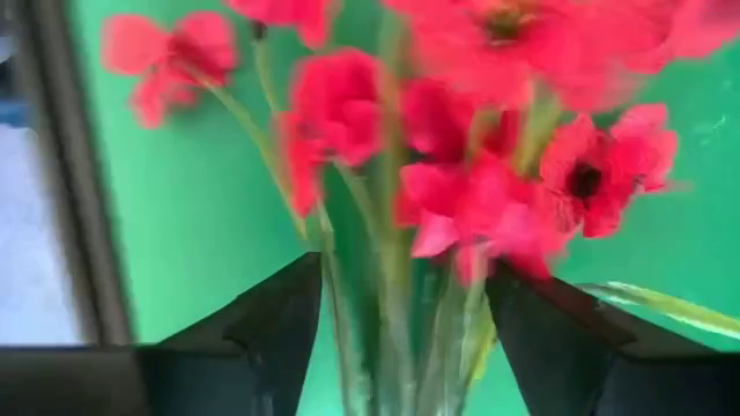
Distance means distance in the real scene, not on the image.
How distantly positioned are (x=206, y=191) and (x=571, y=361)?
0.111m

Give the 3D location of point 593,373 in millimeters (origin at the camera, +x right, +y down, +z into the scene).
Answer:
(39, 29, 64)

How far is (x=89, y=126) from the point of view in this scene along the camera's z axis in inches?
4.65

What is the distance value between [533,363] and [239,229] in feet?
0.306

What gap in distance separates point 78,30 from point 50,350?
0.384 ft

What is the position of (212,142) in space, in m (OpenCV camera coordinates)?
(-0.050, -0.020, 0.118)

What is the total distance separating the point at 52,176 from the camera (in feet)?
0.396

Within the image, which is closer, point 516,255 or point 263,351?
point 263,351

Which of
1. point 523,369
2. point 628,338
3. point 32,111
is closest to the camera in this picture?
point 628,338

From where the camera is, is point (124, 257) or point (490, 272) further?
point (124, 257)

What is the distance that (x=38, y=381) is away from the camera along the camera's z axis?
35 mm

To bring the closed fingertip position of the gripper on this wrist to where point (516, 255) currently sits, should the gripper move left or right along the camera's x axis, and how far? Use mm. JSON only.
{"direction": "right", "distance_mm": 26}

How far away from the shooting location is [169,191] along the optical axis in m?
0.123

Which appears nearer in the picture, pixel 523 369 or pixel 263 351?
pixel 263 351

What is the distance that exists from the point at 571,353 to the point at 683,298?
80 mm

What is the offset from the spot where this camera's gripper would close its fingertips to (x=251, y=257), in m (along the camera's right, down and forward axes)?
(-0.050, -0.002, 0.016)

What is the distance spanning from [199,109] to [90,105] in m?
0.035

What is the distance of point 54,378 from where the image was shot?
1.36 inches

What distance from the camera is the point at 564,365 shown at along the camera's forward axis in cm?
7.2

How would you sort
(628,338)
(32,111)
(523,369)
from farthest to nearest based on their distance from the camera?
(32,111)
(523,369)
(628,338)

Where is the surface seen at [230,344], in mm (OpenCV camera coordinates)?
(-21, 21, 58)

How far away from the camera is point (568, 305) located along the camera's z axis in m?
0.071

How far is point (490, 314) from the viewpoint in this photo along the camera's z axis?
0.344ft

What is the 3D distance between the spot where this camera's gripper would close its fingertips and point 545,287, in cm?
4.0

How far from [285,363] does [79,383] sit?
0.139 feet

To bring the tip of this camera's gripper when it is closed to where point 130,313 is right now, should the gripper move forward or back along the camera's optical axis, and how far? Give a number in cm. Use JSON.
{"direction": "forward", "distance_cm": 2.4}

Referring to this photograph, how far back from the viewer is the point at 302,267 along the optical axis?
0.298 feet
